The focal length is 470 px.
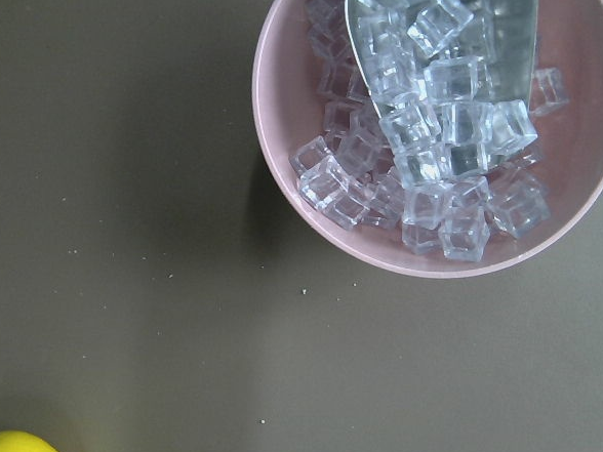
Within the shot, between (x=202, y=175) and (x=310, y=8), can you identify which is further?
(x=202, y=175)

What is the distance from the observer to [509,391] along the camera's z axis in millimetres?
346

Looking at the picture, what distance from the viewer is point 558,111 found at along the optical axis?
0.959 feet

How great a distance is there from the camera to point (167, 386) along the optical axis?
350mm

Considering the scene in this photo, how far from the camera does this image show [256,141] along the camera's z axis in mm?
347

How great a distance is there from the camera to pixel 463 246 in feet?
0.858

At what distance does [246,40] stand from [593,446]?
0.388m

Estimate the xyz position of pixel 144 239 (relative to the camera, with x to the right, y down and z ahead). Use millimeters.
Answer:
(-116, 10, 349)

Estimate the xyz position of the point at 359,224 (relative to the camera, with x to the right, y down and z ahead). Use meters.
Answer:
(0.037, -0.001, 0.300)

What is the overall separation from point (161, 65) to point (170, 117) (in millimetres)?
39

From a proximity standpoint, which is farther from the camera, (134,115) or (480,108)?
(134,115)

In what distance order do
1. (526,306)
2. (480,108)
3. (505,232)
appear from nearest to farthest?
(480,108), (505,232), (526,306)

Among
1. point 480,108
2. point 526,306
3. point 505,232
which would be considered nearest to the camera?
point 480,108

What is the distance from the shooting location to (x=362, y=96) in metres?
0.303

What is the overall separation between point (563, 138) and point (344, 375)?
21.5cm

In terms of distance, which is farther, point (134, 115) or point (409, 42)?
point (134, 115)

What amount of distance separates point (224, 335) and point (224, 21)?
23.2 centimetres

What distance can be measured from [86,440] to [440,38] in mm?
362

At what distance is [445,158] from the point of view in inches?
10.34

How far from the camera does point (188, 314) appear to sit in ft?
1.145

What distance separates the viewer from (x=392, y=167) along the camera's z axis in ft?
0.929

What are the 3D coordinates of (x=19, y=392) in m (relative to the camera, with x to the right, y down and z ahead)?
(-0.209, 0.124, 0.352)

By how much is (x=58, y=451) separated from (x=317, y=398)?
0.196 meters
